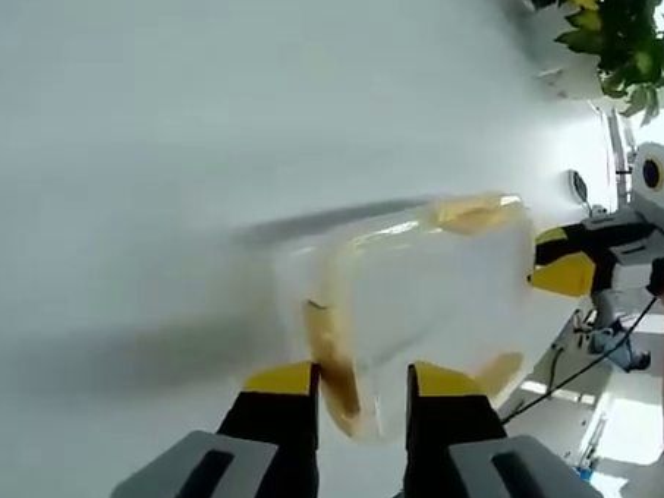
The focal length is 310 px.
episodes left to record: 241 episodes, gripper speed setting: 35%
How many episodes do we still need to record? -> There are 241 episodes left to record.
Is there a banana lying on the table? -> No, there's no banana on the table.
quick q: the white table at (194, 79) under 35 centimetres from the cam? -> yes
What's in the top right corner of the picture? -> It's a leafy green and yellow plant.
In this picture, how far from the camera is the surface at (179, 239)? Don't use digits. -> fifteen centimetres
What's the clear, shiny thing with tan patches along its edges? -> It looks like a clear plastic container or tray.
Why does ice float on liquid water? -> Ice is less dense than liquid water because its molecules lock into a more open structure.
